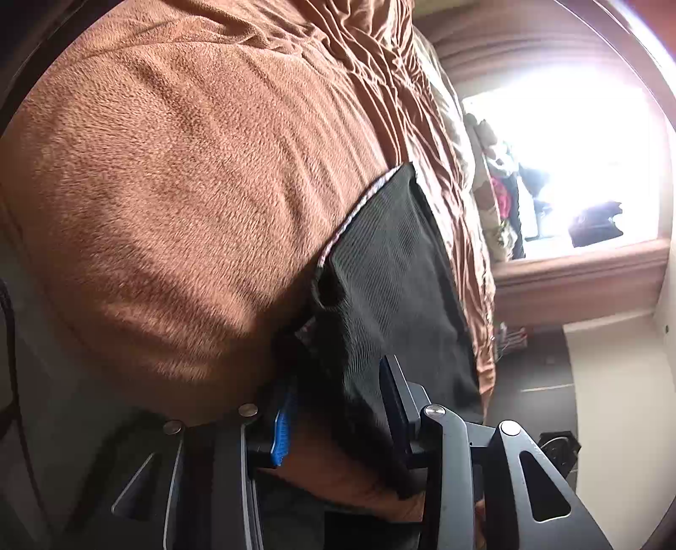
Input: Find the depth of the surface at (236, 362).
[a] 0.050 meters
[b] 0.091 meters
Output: [b] 0.091 meters
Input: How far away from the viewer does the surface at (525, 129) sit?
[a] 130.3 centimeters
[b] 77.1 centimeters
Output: [a] 130.3 centimeters
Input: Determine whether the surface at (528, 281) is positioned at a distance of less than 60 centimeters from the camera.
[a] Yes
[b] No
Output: [b] No
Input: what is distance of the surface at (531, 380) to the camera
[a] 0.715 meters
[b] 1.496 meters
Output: [b] 1.496 meters
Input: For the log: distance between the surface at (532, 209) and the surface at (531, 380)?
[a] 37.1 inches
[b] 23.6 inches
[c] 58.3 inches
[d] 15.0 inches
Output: [c] 58.3 inches
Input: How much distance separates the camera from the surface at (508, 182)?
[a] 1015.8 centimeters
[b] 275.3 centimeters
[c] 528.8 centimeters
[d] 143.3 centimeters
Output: [d] 143.3 centimeters
